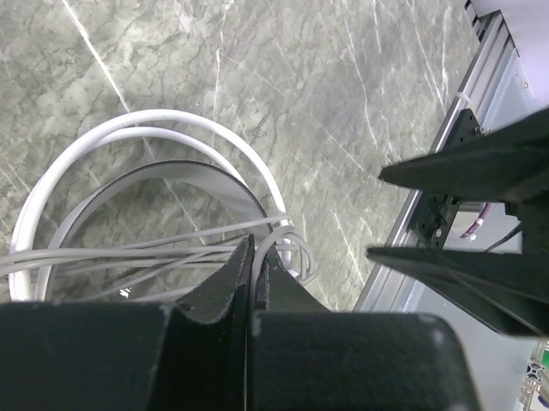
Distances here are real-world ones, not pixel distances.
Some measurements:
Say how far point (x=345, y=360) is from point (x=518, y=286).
12.3 cm
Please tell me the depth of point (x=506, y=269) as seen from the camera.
12.6 cm
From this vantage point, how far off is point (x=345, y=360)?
3.0 cm
